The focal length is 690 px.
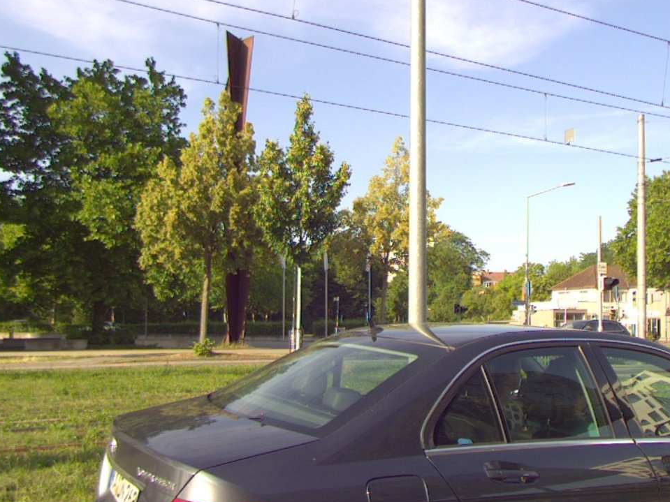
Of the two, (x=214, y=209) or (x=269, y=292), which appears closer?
(x=214, y=209)

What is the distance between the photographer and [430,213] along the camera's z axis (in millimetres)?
36371

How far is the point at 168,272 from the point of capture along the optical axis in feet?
122

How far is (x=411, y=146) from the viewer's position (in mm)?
6234

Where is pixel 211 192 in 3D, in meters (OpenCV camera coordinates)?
(-5.06, -2.28, 28.93)

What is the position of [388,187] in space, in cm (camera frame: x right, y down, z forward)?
(281, -311, 3579)

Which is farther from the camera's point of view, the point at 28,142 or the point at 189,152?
the point at 28,142

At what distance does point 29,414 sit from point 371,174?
95.2 feet

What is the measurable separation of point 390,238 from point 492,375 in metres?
33.3

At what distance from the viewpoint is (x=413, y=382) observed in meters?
2.52

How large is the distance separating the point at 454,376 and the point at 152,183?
99.8ft

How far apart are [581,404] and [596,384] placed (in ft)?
0.36

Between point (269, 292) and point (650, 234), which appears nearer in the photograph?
point (650, 234)

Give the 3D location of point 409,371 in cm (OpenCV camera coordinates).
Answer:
(27, 42, 244)

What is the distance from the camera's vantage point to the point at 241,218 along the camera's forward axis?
29.5 m

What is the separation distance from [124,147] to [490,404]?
35501 mm

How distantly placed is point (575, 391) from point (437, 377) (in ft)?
2.76

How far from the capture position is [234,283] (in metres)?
41.6

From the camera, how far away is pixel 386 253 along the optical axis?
36.2 meters

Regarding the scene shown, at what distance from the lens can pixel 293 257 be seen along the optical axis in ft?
56.1

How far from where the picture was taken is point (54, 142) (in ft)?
120

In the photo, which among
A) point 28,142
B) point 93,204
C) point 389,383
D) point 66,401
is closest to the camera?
point 389,383

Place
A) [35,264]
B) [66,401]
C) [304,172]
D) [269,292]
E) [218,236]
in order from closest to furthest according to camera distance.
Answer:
[66,401] < [304,172] < [218,236] < [35,264] < [269,292]
